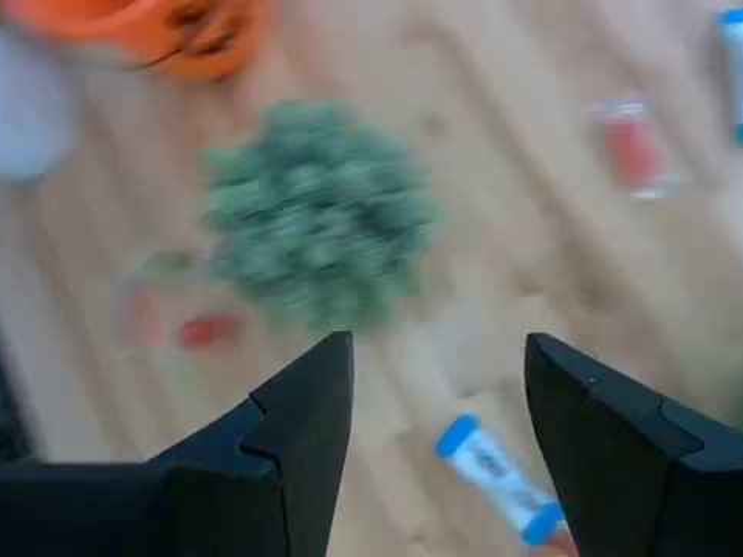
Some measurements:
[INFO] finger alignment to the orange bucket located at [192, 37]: 16 cm left, then 9 cm up.
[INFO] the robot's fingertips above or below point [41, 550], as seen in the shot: Above.
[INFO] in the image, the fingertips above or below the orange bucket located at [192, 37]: Below.
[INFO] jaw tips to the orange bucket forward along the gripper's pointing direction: 30 cm.
